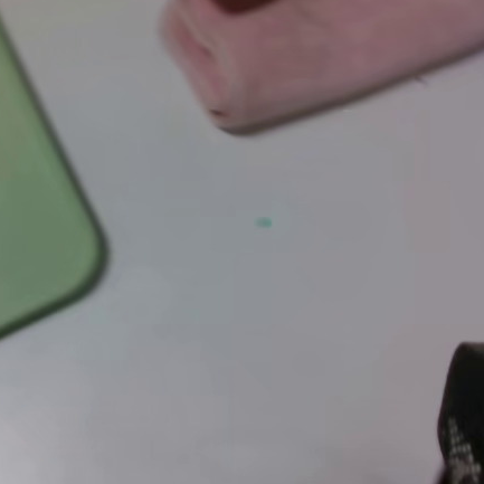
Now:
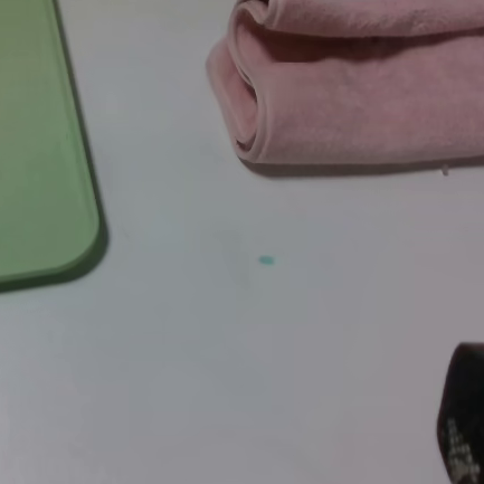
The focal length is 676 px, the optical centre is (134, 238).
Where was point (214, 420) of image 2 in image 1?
[307, 433]
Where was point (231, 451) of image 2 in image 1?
[330, 457]
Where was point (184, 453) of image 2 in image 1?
[290, 470]
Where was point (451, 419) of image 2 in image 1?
on the gripper
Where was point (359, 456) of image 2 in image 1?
hidden
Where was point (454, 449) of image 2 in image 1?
on the gripper
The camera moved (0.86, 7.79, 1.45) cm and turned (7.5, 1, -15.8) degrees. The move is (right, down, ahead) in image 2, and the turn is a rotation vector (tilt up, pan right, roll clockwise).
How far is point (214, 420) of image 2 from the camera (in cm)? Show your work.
Same point in image 1: (307, 433)
Lens distortion: small
Without the rotation = (307, 433) rotated by (-7.5, -1, 15.8) degrees = (228, 572)
Disparity in y = 572 - 420 = 152 px
Pixels from centre = 572 - 238 = 334 px
Depth = (focal length * move down - pixels from centre * move ahead) / disparity = (676 * 7.79 - 334 * 1.45) / 152 = (5266.04 - 484.3) / 152 = 4781.74 / 152 = 31.5 cm
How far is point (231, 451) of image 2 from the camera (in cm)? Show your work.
Same point in image 1: (330, 457)
Lens distortion: small
Without the rotation = (330, 457) rotated by (-7.5, -1, 15.8) degrees = (245, 605)
Disparity in y = 605 - 451 = 154 px
Pixels from centre = 605 - 238 = 367 px
Depth = (focal length * move down - pixels from centre * move ahead) / disparity = (676 * 7.79 - 367 * 1.45) / 154 = (5266.04 - 532.15) / 154 = 4733.89 / 154 = 30.7 cm
